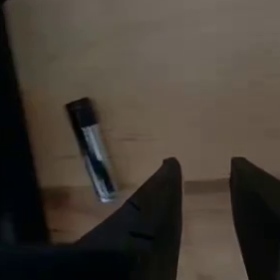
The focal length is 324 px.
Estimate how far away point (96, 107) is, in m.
0.14
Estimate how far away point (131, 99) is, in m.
0.13
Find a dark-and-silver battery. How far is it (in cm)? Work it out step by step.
Pixel: (92, 164)
Edges: (78, 99), (108, 201)
Size in the image = √((108 - 78)² + (201 - 99)²) = 106 px
Actual size ≈ 4.7 cm
Distance = focal length · actual size / size in the image = 324 · 4.7 / 106 = 14.4 cm
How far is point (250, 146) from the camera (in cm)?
12.1
